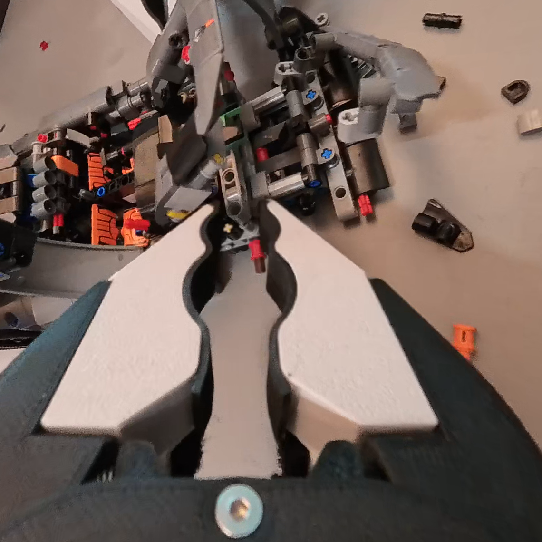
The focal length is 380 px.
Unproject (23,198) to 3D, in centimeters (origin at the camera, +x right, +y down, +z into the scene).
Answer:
(-11.9, -3.5, 17.2)

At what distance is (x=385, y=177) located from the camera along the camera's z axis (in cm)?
16.1

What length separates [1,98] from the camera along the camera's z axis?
347mm

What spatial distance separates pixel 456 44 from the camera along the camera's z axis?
17.1 centimetres

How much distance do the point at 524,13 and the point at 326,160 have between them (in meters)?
0.10

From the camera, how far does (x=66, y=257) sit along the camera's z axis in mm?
153

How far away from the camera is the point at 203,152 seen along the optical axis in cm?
12.4

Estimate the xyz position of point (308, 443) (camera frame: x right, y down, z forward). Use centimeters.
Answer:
(0.7, 3.3, 7.7)

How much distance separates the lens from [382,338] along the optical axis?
0.08 m

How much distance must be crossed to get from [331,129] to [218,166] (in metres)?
0.06

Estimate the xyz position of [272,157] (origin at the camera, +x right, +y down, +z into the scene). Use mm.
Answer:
(0, -50, 163)

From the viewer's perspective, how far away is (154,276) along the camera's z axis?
94 mm

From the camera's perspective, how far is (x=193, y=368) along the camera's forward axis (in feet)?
0.24

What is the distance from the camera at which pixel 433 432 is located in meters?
0.07
